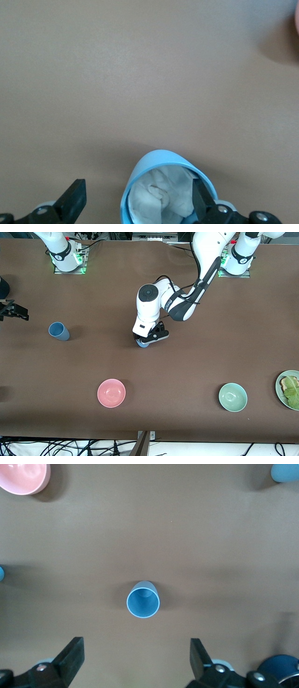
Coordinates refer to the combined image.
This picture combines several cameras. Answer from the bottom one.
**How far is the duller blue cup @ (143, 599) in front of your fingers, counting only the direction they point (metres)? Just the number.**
0.354

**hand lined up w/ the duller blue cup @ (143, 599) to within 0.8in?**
nope

